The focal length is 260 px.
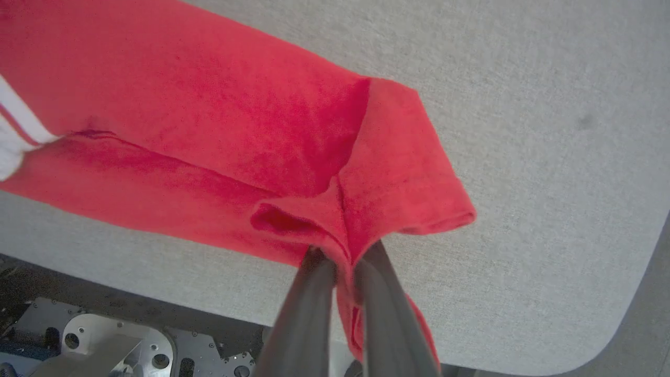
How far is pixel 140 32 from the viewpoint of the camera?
146 millimetres

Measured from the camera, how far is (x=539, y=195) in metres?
0.195

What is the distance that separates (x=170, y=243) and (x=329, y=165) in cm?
12.7

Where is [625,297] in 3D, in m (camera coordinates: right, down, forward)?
(0.263, 0.100, 0.222)

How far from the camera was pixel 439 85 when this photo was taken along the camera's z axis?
17.4 cm

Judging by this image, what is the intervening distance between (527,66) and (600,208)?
0.133 metres

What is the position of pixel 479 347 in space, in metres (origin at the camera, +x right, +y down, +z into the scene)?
(0.120, 0.133, 0.212)

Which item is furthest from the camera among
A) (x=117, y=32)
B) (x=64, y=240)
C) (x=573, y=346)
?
(x=573, y=346)

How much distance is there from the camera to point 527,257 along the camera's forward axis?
202 mm

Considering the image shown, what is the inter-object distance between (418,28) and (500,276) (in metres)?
0.194

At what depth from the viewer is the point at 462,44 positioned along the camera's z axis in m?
0.173

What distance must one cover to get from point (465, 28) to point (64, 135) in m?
0.267

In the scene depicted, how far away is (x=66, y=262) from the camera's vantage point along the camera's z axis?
18.3 cm

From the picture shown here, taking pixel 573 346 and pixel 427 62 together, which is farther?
pixel 573 346

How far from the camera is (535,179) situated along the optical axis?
19.2cm

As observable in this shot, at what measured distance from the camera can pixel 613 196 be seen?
20.4 cm

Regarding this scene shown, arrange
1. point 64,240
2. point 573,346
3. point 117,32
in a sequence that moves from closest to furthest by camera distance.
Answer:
point 117,32, point 64,240, point 573,346

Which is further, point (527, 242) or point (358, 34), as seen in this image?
point (527, 242)

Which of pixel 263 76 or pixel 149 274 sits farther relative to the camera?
pixel 149 274

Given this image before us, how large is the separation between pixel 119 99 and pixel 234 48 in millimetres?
77

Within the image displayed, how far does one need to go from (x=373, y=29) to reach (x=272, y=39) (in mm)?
65

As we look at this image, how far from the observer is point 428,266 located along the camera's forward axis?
194mm

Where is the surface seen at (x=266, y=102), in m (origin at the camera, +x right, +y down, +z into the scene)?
(-0.042, -0.052, 0.158)
